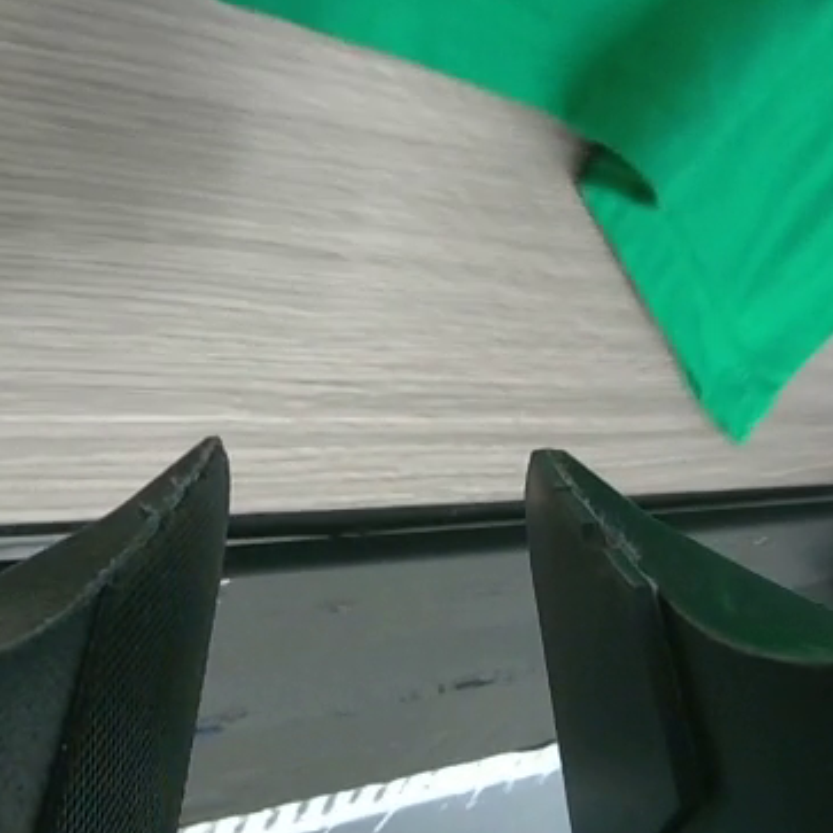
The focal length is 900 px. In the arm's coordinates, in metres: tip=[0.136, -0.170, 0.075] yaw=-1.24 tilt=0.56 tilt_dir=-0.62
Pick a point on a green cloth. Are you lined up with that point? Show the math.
Green cloth: at (701, 33)
Spot straight below the gripper: (249, 296)
Error right in the picture ~ 0.112 m
Error up in the picture ~ 0.047 m
Picture right, in the arm's axes = (cos(yaw), sin(yaw)) = (cos(-1.24), sin(-1.24)) = (0.325, -0.946)
Picture up, in the arm's axes = (-sin(yaw), cos(yaw)) = (0.946, 0.325)
Move = error right * picture right + error up * picture up = 0.112 * (0.325, -0.946) + 0.047 * (0.946, 0.325) = (0.081, -0.091) m
New position = tip + move = (0.136, -0.170) + (0.081, -0.091) = (0.217, -0.261) m
Length of the move = sqrt(0.081**2 + (-0.091)**2) = 0.122 m
Lined up (within 0.02 m)? 0.122 >= 0.02, so no
